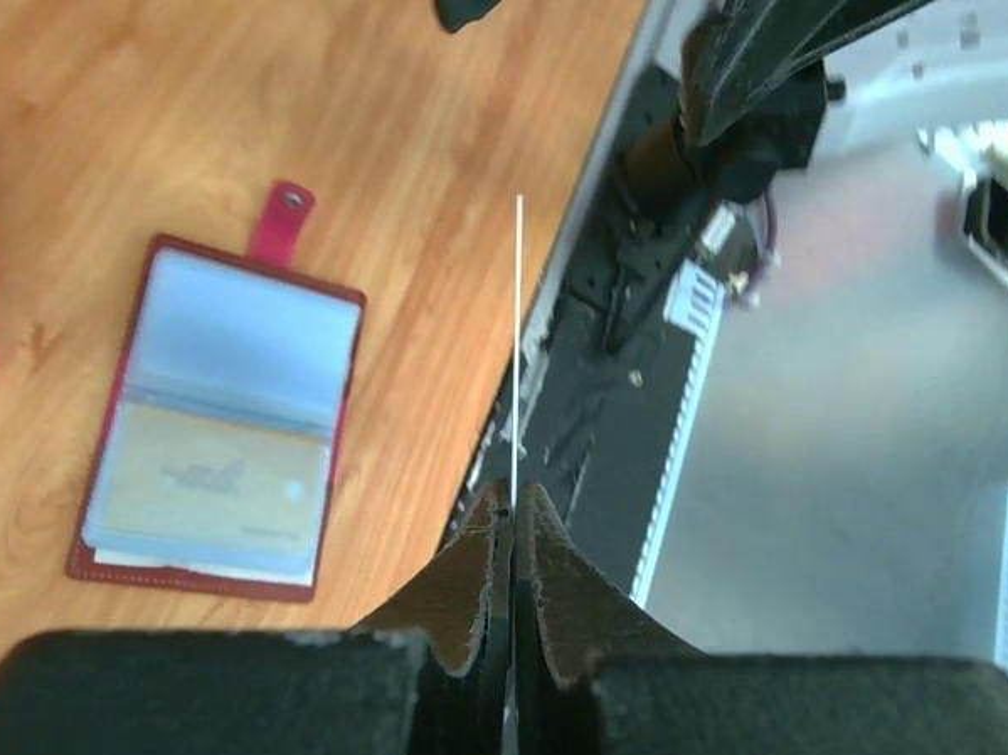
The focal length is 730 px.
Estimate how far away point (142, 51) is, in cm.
35.6
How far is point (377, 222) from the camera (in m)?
0.398
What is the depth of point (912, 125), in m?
0.375
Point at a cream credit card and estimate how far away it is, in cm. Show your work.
Location: (211, 483)
Endpoints: (105, 463), (322, 500)
Apparent size = sqrt((322 - 105)**2 + (500 - 463)**2) = 220 px
True size ~ 9.3 cm
Distance = focal length * true size / apparent size = 730 * 9.3 / 220 = 30.9 cm
